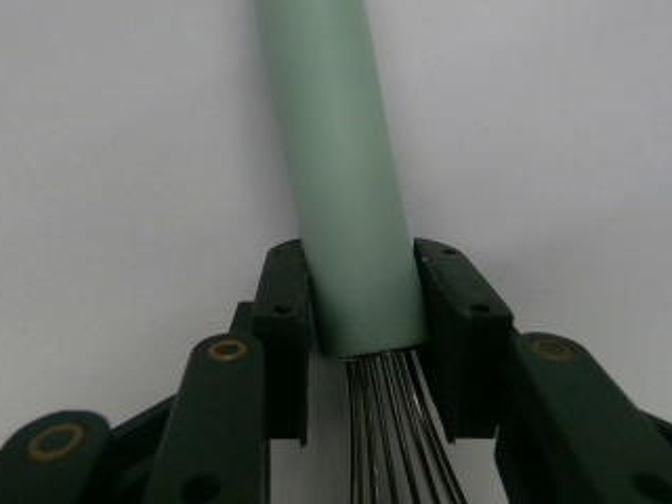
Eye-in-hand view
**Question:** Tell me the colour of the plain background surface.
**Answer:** The background surface is a pale greyish white.

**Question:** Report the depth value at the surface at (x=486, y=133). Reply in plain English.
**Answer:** The distance between the camera and the surface at (x=486, y=133) comes out to 11.7 cm.

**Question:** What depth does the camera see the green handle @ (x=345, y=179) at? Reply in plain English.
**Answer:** The green handle @ (x=345, y=179) appears at a camera distance of 8.4 cm.

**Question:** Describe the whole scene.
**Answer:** Two dark, jointed gripper fingers reach in from the bottom of the view and hold a pale green cylindrical handle between them. Several thin metal wires fan out from the handle's lower end, much like those of a whisk. Behind it all is a plain, pale surface with nothing else clearly on it.

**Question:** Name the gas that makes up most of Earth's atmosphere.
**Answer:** Nitrogen

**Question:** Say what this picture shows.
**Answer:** A dark two-fingered gripper is closed around the smooth green handle of a tool with thin metal wires, which looks like a whisk.

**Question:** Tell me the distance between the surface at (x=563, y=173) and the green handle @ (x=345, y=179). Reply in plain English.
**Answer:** The segment joining the surface at (x=563, y=173) and the green handle @ (x=345, y=179) has a length of 6.5 cm.

